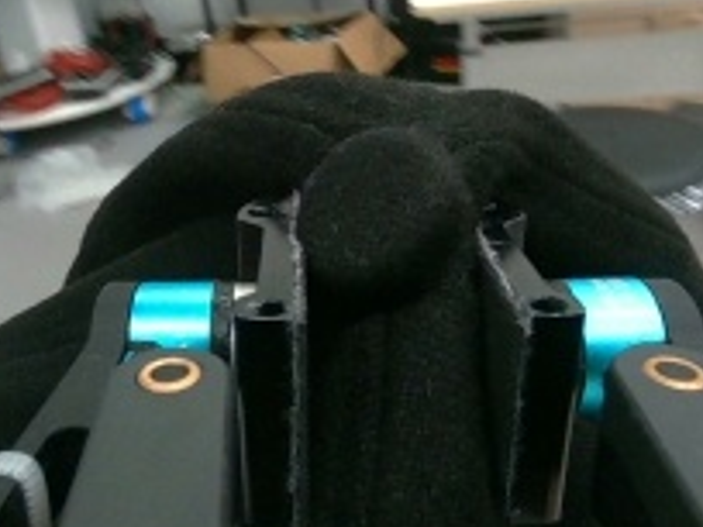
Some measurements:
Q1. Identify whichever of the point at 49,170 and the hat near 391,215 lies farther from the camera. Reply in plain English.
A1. The point at 49,170 is farther.

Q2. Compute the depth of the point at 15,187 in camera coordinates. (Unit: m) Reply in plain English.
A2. Approximately 2.43 m.

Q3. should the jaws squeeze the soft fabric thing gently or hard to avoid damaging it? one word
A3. Gently

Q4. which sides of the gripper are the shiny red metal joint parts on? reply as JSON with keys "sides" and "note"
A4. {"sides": ["left", "right"], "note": "the shiny metal joint parts are bright blue, not red"}

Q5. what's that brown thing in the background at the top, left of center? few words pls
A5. an open cardboard box

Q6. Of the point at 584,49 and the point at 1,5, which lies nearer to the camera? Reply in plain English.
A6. That would be the point at 584,49.

